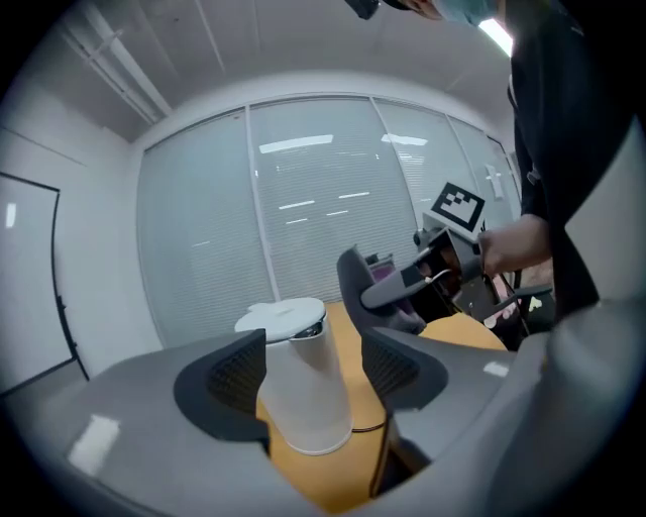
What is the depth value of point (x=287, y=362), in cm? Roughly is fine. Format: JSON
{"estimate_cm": 15}
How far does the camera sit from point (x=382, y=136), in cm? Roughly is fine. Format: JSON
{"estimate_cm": 103}
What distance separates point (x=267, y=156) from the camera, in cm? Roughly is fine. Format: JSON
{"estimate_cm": 93}
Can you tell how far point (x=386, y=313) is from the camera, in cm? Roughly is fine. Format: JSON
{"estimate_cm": 16}
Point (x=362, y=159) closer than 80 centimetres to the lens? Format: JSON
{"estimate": false}
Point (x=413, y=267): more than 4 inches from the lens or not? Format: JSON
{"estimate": true}
